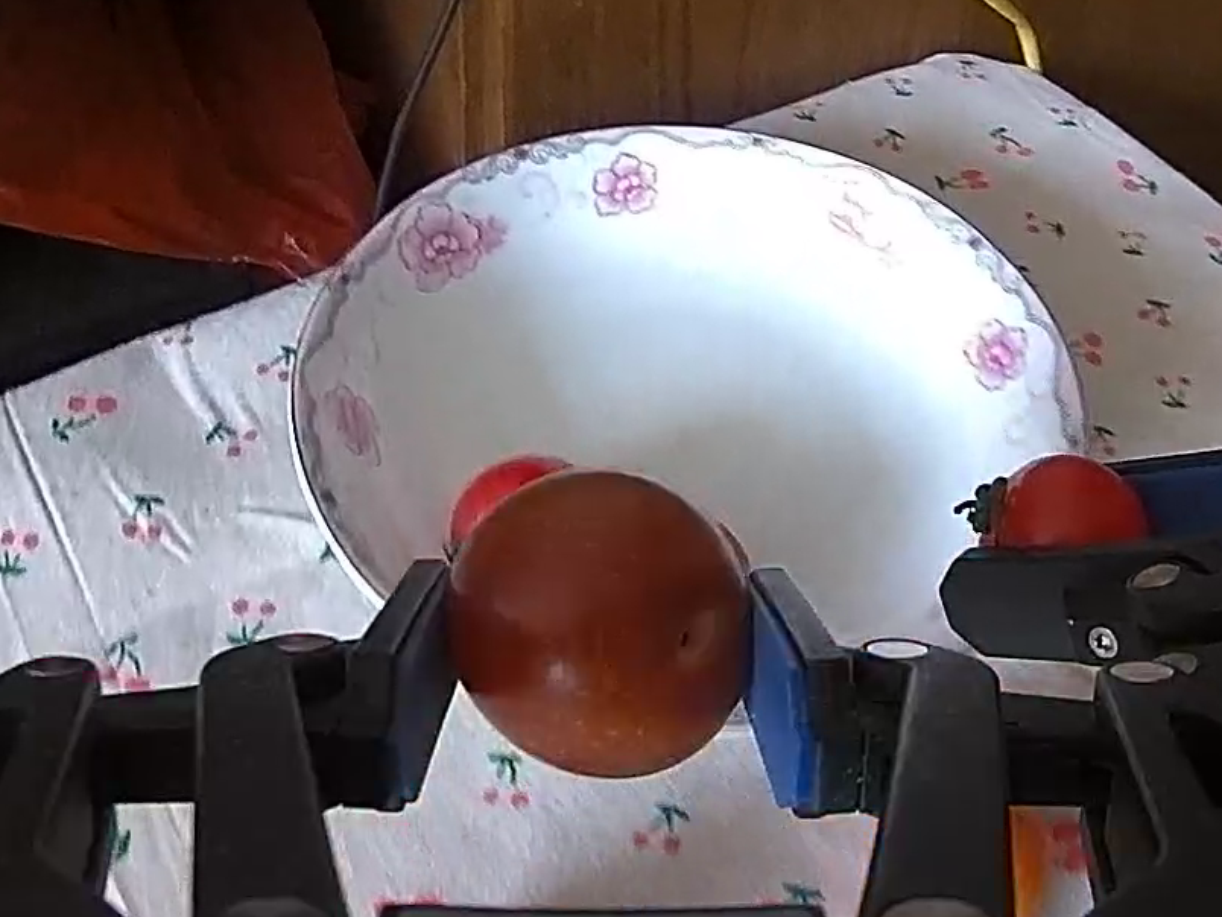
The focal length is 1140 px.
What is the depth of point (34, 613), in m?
0.229
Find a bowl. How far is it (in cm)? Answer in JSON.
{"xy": [757, 324], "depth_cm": 30.0}
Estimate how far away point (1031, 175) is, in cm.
35.8
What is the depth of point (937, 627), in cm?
22.4
